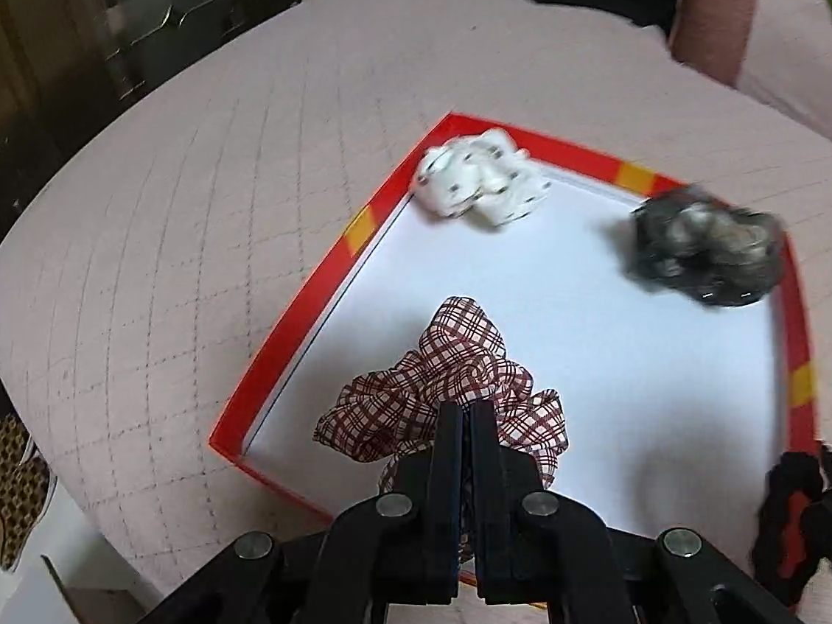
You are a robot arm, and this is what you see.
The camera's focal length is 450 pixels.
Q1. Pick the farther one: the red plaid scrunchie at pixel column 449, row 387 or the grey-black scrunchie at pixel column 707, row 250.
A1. grey-black scrunchie

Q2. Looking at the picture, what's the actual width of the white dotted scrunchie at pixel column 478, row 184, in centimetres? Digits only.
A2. 6

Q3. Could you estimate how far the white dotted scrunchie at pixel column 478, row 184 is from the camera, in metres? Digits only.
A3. 0.24

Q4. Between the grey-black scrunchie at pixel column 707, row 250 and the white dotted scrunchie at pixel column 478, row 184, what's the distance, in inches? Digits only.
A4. 5

